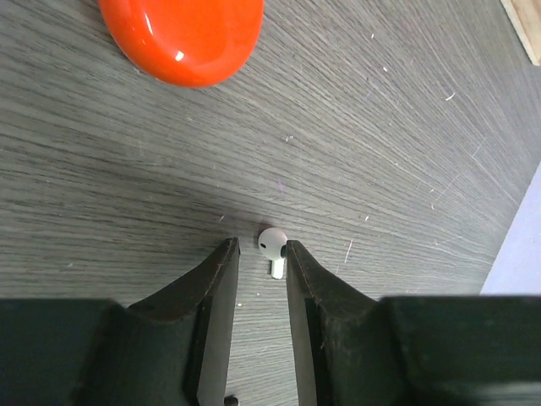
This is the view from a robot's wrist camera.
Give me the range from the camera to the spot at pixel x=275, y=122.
That's 0.146 m.
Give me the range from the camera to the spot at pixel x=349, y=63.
That's 0.163 m.
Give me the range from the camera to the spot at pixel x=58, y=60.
That's 0.091 m.
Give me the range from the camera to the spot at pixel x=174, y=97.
That's 0.115 m.
